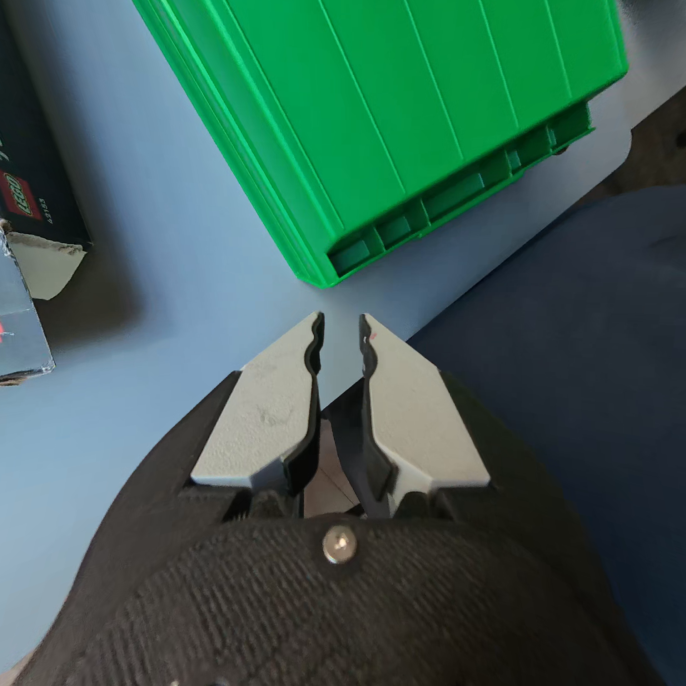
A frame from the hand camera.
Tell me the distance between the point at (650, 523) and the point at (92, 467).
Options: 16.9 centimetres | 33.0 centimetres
33.0 centimetres
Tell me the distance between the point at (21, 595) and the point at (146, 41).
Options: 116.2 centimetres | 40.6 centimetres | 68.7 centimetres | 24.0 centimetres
40.6 centimetres
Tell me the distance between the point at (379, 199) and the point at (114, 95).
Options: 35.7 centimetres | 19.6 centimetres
19.6 centimetres
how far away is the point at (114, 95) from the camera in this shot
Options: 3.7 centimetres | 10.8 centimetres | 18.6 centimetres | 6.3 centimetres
18.6 centimetres
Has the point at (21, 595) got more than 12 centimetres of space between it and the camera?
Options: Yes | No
Yes
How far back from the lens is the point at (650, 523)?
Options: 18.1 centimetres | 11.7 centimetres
11.7 centimetres
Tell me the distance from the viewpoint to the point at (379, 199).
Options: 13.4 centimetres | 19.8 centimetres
13.4 centimetres
